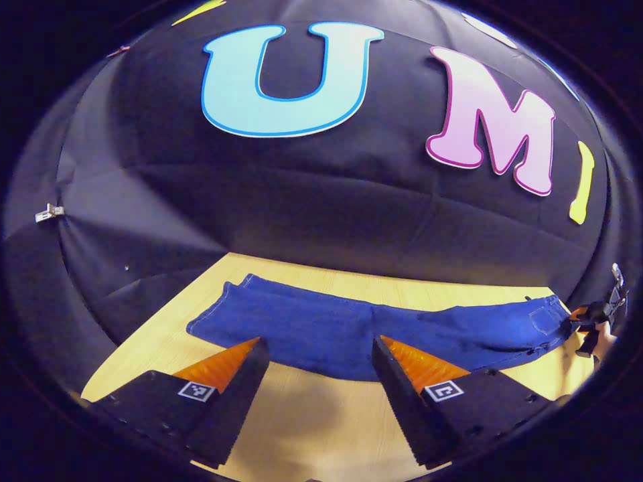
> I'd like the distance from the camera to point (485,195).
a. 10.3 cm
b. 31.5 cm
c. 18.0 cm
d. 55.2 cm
b.
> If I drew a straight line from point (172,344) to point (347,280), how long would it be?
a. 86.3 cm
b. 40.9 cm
b.
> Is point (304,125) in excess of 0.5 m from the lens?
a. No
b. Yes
a.
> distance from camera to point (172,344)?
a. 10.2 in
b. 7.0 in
a.
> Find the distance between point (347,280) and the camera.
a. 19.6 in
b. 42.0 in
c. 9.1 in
a.
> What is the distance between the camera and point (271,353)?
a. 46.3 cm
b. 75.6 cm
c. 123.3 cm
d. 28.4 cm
d.
